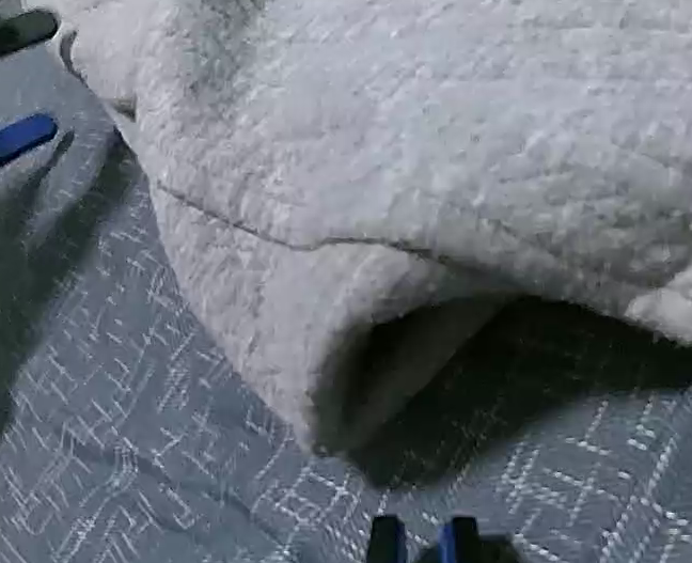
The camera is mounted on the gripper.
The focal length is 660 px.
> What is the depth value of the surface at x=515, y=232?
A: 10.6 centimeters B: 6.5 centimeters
A
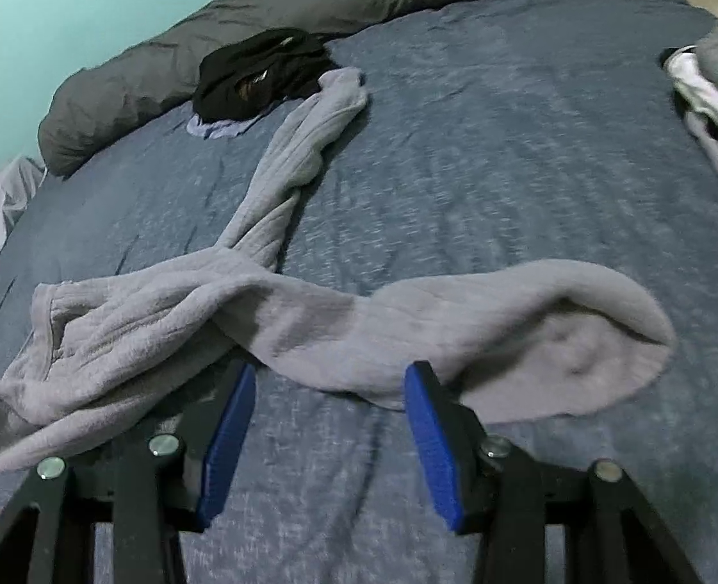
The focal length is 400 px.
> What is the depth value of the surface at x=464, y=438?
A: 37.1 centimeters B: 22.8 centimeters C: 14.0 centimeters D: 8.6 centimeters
D
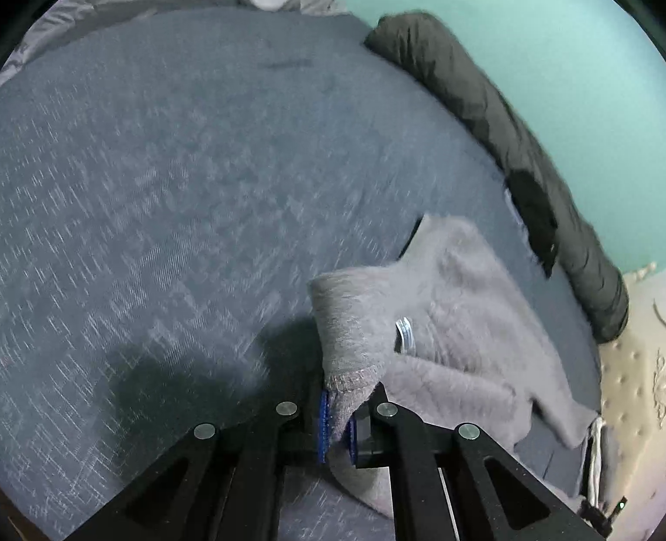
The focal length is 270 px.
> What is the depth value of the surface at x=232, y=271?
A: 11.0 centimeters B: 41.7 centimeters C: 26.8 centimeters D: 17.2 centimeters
D
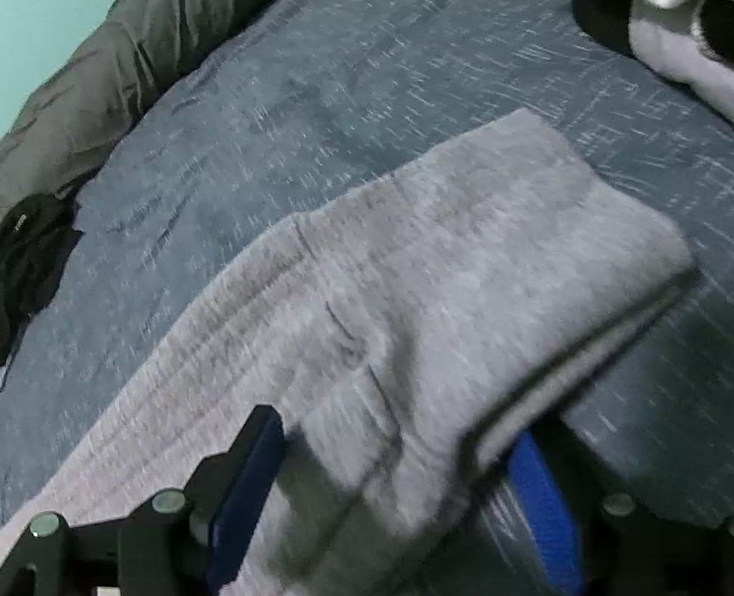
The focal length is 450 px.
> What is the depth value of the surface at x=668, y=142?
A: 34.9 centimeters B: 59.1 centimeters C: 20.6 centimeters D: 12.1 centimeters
D
